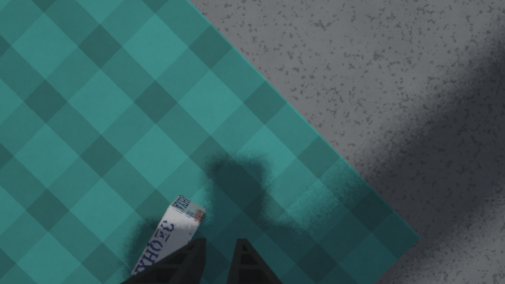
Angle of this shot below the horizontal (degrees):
85
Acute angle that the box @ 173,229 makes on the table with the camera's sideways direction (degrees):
60
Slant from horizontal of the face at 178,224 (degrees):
0
